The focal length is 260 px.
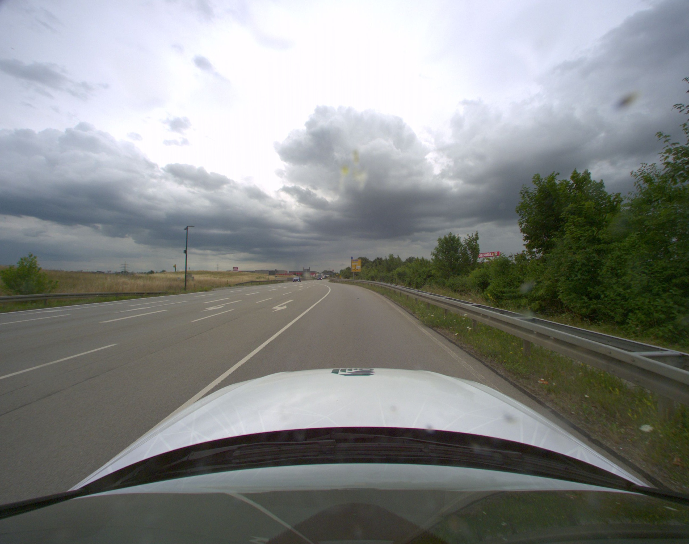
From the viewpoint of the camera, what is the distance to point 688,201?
21.3ft

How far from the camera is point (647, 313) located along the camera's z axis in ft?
20.2

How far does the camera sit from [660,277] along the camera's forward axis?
6.18 m

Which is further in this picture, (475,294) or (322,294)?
(322,294)

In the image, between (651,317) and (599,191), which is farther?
(599,191)

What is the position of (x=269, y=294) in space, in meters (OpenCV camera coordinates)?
(-6.50, 1.97, 21.13)

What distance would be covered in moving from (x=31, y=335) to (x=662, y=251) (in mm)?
17465

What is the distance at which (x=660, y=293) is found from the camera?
19.4 ft

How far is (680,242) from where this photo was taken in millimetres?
6299

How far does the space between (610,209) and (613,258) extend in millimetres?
3754

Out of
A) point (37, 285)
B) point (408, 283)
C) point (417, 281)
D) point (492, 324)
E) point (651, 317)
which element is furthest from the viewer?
point (408, 283)

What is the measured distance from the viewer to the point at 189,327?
7789 mm

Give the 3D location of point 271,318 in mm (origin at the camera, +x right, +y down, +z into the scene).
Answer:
(-2804, 1693, 9249)

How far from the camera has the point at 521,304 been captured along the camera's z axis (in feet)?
34.4

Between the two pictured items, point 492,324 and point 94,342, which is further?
point 94,342

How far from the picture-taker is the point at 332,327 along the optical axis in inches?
296

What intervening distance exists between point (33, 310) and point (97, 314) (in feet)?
19.4

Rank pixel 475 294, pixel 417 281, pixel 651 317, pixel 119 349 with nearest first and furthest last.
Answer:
pixel 119 349 < pixel 651 317 < pixel 475 294 < pixel 417 281

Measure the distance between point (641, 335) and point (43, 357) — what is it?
1297 centimetres

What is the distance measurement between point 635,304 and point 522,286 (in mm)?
4559

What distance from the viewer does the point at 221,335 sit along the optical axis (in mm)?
6608

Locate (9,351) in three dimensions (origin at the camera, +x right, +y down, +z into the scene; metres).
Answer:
(-7.23, 1.70, 5.49)

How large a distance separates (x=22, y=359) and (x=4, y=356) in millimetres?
759
